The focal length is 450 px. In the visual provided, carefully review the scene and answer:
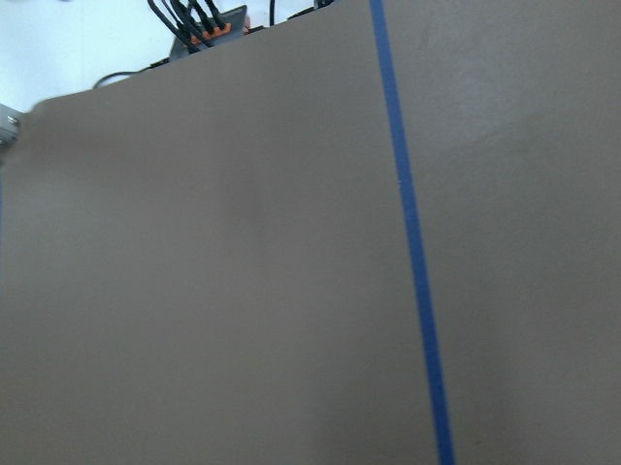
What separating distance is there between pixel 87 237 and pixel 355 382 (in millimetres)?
268

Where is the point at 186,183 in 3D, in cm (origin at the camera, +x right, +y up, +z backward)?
(-10.6, 4.1, -38.3)

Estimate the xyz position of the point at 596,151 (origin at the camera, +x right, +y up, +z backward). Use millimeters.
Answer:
(187, 52, -293)

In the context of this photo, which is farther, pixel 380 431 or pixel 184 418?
pixel 184 418

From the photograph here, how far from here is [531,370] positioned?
28.3 centimetres

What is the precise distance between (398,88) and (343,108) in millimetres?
44

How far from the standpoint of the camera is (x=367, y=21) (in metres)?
0.357

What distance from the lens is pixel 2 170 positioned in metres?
0.448

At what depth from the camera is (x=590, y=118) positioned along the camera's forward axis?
29.7cm

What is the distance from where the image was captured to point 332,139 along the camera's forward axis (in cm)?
34.8

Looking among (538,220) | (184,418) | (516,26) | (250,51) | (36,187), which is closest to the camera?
(538,220)

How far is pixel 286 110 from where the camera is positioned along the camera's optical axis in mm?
365

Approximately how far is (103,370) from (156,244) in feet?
0.374

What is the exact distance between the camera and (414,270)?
0.314 meters

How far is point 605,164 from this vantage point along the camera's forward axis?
29.0cm

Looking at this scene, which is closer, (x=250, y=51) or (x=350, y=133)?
(x=350, y=133)

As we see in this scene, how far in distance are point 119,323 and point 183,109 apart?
19.2 cm

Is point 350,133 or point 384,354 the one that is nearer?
point 384,354

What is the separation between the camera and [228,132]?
37.7 cm

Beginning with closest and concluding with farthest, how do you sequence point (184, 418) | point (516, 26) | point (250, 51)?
point (516, 26), point (184, 418), point (250, 51)

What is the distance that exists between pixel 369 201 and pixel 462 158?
0.072 meters

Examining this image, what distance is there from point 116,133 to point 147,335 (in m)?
0.189

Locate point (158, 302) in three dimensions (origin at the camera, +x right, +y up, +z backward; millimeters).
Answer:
(-126, -60, -371)
